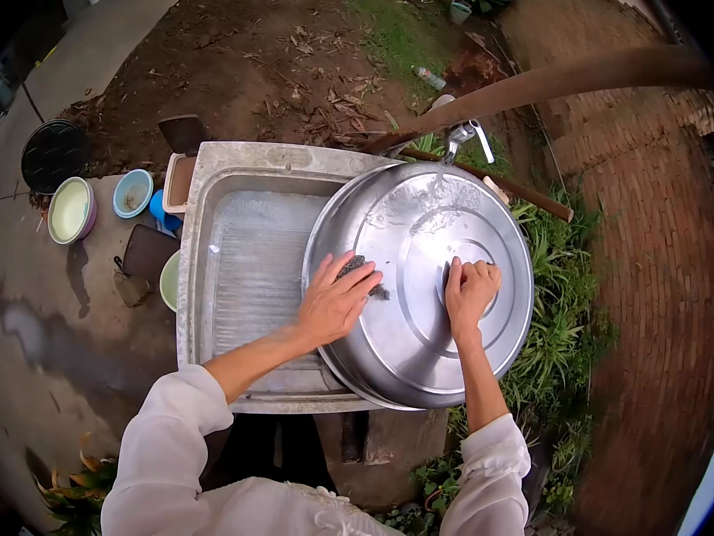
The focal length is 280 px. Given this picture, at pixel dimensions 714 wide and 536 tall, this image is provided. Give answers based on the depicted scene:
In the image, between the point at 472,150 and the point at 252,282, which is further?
the point at 472,150

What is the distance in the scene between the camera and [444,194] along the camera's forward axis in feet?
1.624

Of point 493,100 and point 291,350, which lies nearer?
point 493,100

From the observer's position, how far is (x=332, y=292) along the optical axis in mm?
402

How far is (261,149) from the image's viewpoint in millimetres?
530

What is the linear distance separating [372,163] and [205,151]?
0.375 m

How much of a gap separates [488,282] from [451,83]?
0.335 m

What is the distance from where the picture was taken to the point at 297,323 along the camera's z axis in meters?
0.405

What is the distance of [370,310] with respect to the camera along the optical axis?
43.0 centimetres

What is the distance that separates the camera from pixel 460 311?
0.403 meters

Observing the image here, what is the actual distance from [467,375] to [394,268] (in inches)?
8.12

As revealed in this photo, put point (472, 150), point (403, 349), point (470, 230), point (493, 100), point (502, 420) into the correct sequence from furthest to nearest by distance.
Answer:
point (472, 150) → point (470, 230) → point (403, 349) → point (502, 420) → point (493, 100)

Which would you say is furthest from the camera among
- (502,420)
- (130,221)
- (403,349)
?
(130,221)

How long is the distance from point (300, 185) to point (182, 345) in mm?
426

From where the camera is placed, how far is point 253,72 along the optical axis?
4.826 ft

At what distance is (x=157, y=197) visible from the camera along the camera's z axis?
102.1 cm

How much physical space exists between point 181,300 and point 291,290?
23.6cm

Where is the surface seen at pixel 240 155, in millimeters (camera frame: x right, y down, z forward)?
(-243, -240, 509)

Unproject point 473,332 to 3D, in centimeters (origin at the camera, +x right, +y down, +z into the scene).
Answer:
(18.2, 9.9, 39.6)

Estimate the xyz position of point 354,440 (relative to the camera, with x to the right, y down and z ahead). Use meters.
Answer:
(-0.012, 0.945, 1.303)

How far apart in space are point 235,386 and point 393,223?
349 mm

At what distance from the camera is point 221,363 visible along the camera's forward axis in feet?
1.019

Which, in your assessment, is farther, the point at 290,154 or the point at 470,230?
the point at 290,154
